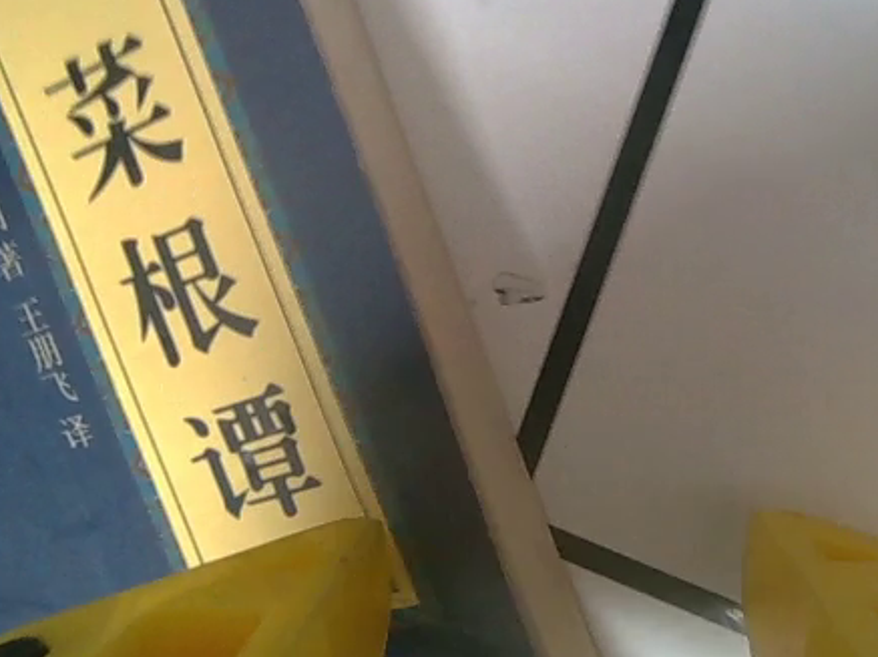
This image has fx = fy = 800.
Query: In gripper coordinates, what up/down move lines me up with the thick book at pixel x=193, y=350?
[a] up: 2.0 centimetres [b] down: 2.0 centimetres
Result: [a]
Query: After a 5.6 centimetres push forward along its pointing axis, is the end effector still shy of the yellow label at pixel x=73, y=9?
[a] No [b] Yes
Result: [a]
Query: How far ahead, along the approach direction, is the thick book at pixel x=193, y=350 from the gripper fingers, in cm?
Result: 1.3 centimetres.
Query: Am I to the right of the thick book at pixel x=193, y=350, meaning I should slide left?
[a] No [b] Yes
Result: [b]
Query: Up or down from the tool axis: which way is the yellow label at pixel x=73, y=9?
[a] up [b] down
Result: [a]
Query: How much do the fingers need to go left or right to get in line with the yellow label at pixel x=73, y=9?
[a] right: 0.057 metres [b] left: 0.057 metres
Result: [b]
